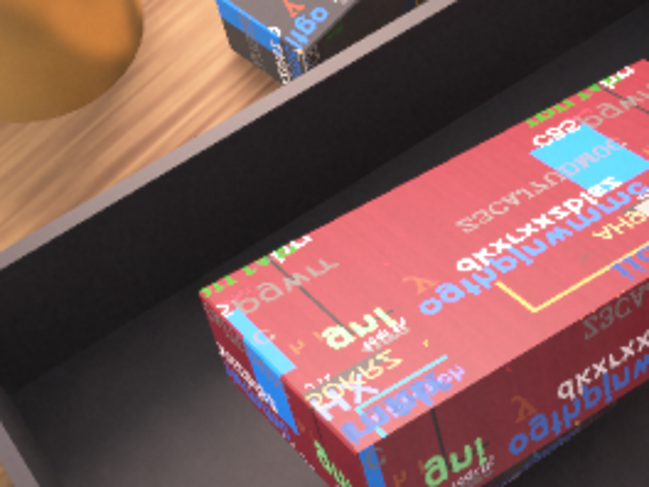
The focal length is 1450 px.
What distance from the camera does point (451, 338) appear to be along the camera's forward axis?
0.395 m

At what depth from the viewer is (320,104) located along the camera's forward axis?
0.489 meters

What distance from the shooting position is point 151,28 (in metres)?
0.590

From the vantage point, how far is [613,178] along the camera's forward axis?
0.438 meters

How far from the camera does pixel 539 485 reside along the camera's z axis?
481 mm
